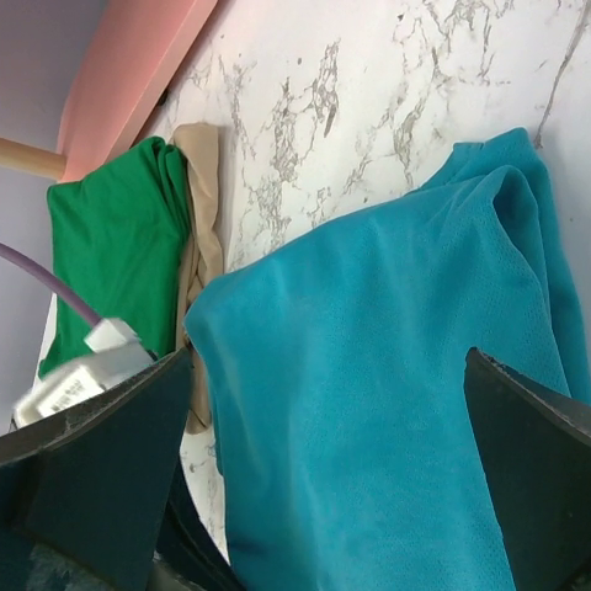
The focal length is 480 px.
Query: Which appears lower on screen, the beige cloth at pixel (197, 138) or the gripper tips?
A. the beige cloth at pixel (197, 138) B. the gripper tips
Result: B.
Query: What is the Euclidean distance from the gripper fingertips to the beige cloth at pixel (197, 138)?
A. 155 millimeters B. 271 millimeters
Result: B.
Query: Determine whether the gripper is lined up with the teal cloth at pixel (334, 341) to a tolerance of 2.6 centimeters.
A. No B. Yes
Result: A.
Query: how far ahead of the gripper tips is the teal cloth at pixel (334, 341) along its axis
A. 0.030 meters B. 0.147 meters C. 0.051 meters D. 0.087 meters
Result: C.
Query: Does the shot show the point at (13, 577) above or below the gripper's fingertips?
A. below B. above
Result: A.
